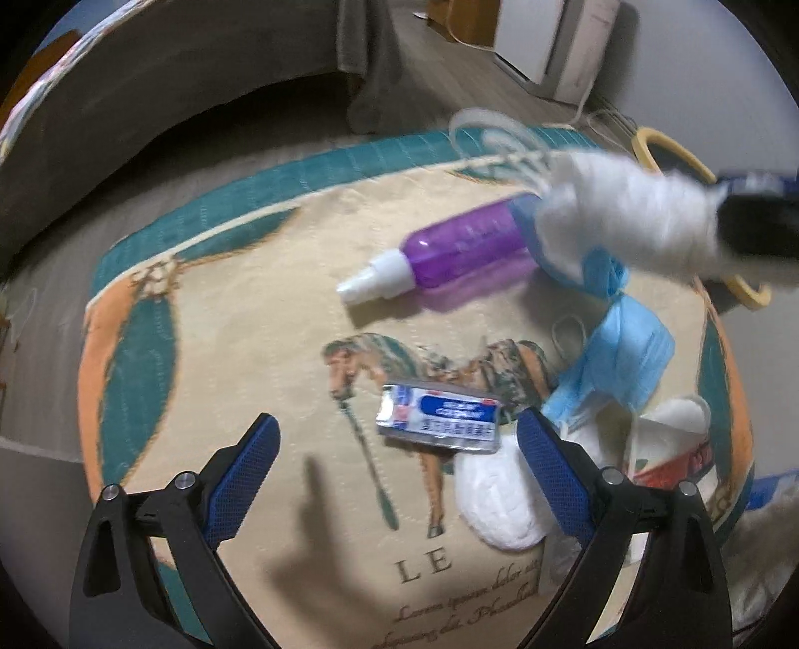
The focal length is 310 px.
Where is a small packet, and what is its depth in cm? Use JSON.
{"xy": [440, 417], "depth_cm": 13.1}
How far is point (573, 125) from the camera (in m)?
0.662
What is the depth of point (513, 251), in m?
0.160
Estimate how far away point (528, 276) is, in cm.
17.1
